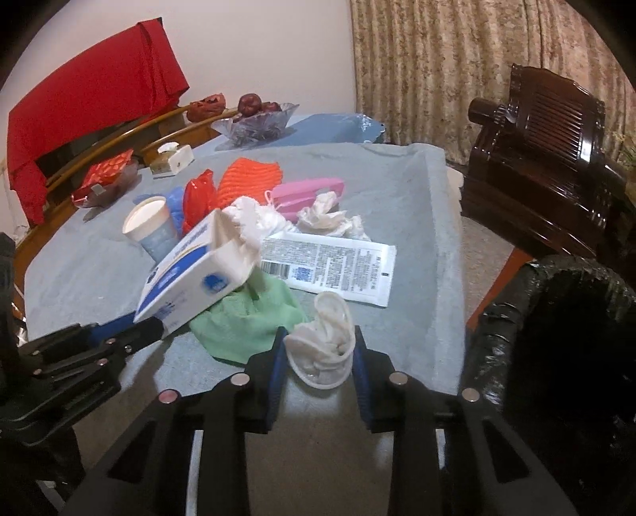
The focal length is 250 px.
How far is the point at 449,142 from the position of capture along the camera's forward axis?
161.7 cm

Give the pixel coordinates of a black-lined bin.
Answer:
(576, 317)

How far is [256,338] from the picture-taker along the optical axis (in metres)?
0.146

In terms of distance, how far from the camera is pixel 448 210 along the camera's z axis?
0.214 m

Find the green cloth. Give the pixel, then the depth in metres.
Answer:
(247,322), 0.146 metres

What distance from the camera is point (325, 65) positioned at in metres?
1.624

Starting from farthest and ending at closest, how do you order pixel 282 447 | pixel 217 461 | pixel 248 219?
1. pixel 248 219
2. pixel 282 447
3. pixel 217 461

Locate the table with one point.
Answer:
(80, 270)

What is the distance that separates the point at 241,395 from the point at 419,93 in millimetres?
2289

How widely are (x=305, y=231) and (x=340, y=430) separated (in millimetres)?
162

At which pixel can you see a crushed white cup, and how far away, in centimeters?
[324,349], 11.0 centimeters

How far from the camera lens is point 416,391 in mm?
69

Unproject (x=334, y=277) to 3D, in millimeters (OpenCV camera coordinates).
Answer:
(13, 5, 184)

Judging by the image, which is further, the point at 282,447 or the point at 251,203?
the point at 251,203

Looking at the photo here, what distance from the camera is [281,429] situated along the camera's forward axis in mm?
117

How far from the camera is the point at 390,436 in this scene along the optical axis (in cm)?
10.3

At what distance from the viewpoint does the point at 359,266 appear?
179mm

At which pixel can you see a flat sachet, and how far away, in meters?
[329,266], 0.187 meters

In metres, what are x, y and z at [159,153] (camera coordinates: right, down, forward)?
(-0.439, -0.323, 0.515)

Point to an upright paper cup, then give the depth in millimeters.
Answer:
[153,228], 169 millimeters

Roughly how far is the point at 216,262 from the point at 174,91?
4.582 ft

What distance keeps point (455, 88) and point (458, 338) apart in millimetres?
2096

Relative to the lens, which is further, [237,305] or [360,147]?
[360,147]
